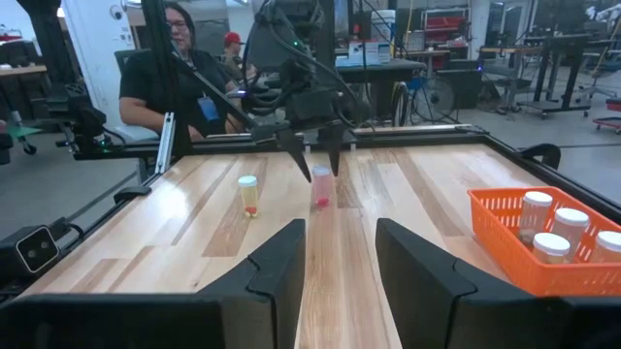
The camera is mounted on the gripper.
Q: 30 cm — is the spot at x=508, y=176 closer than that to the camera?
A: no
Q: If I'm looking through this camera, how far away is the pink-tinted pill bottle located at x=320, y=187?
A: roughly 48.8 cm
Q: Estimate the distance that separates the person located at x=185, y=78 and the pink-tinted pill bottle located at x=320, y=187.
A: roughly 44.8 cm
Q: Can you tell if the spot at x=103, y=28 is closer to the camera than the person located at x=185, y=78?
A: no
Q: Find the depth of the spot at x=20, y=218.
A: roughly 221.8 cm
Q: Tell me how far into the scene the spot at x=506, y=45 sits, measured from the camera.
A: roughly 346.0 cm
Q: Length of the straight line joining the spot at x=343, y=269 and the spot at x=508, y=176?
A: roughly 39.4 cm
